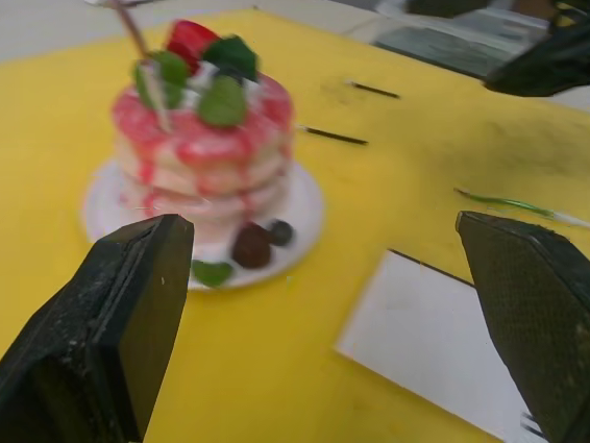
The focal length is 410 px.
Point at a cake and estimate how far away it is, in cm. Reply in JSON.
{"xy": [216, 169], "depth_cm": 16.6}
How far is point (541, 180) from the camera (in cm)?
28.9
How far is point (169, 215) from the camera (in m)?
0.089
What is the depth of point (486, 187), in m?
0.274
